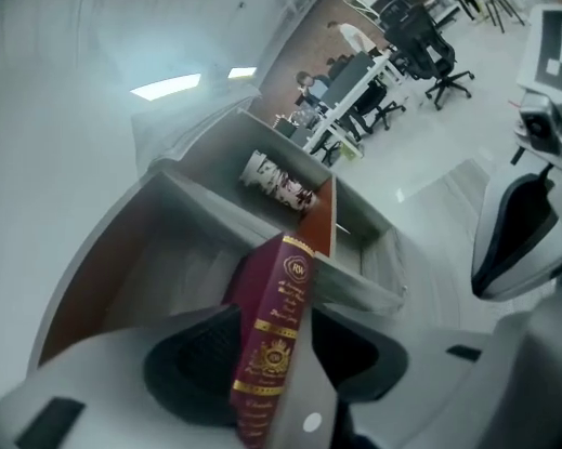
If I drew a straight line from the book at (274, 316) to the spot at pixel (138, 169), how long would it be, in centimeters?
21.6 cm
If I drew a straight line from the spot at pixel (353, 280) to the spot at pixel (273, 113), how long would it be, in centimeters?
506.1 cm
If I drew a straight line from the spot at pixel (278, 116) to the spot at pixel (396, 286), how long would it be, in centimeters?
244.7 cm
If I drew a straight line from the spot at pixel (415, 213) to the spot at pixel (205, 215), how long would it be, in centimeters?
53.6 cm
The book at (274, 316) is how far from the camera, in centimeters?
11.5 cm
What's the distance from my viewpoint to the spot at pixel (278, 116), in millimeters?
2080 mm
